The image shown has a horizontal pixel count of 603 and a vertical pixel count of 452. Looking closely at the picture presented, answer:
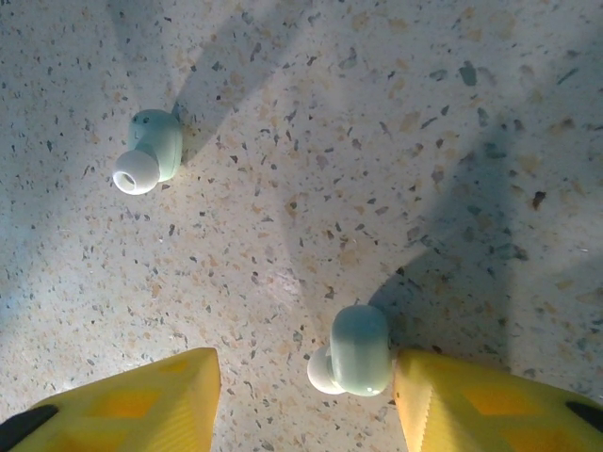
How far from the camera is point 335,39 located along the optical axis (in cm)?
8.8

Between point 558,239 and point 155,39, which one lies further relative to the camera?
point 155,39

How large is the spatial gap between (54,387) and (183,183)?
0.14 metres

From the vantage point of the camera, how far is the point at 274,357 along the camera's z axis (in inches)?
4.38

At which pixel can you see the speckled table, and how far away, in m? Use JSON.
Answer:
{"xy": [396, 122], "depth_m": 0.085}

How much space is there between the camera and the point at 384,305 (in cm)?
9.3

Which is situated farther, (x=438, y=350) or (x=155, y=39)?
(x=155, y=39)

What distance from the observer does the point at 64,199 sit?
0.492ft

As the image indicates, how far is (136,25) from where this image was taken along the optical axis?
11.8 centimetres

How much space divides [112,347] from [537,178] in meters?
0.16

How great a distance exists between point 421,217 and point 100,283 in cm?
12.7

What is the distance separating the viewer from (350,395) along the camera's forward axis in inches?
3.98

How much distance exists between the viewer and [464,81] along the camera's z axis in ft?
0.25

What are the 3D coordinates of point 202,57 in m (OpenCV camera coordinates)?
(-0.030, -0.050, 0.107)

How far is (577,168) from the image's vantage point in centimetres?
7.0

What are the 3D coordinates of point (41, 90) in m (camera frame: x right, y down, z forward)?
(-0.105, -0.056, 0.146)

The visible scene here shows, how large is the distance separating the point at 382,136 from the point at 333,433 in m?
0.08

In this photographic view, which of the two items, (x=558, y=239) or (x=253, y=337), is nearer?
(x=558, y=239)
